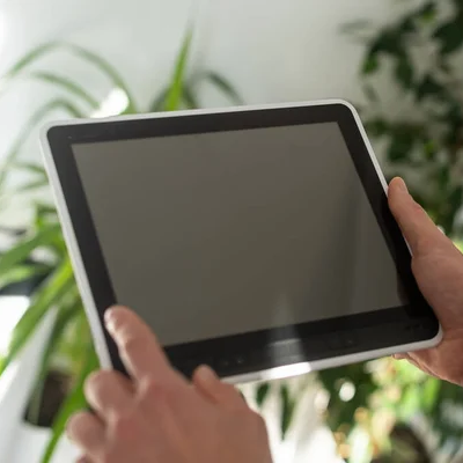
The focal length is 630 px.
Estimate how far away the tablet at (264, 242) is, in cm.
61.1
